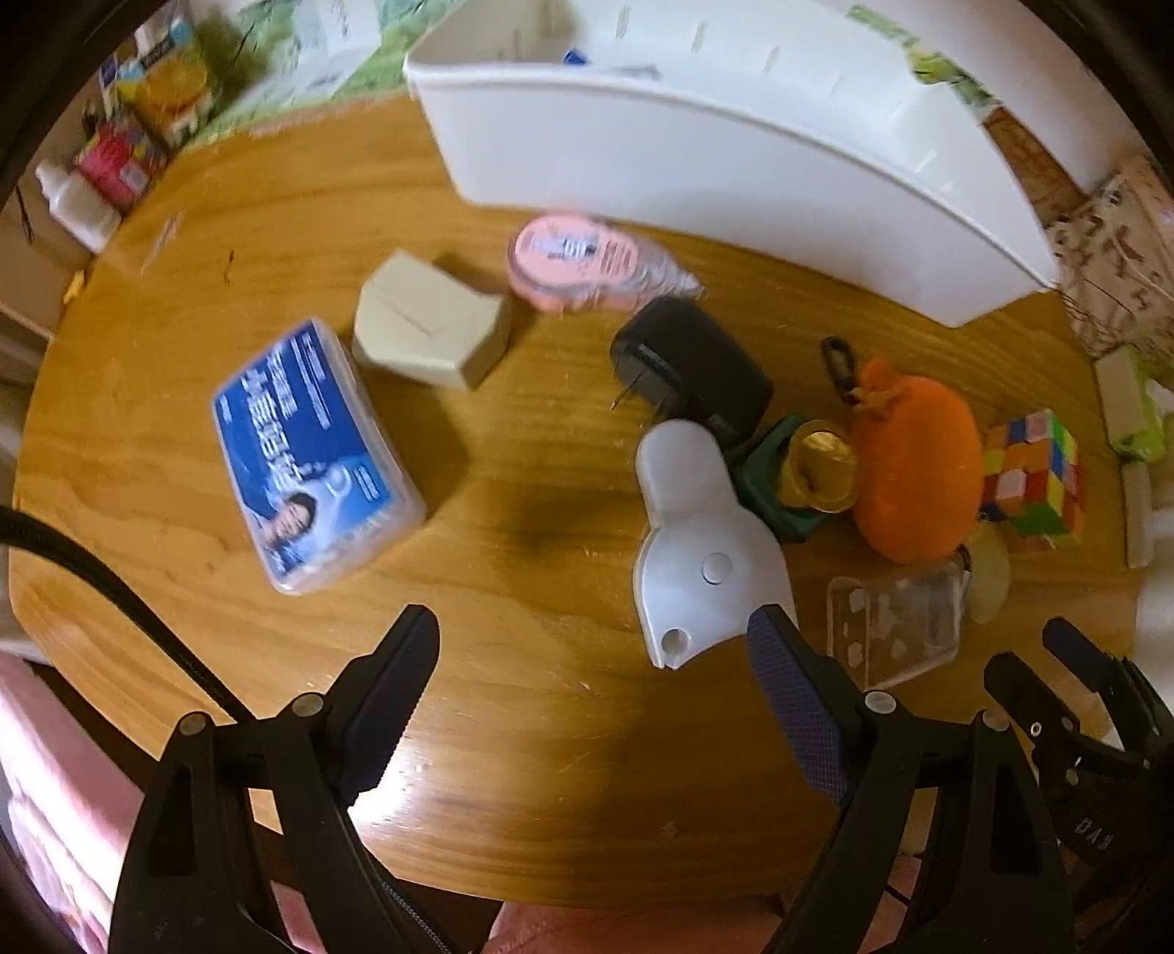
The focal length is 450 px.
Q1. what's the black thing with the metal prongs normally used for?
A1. plugging into an outlet for power

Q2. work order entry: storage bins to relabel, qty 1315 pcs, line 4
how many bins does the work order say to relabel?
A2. the work order says 1315 pcs.

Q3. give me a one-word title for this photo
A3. tabletop

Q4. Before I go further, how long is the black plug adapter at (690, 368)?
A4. 58 mm

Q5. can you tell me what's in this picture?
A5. a wooden table holds a mix of small items and a big white bin, with black gripper fingers reaching in from the bottom.

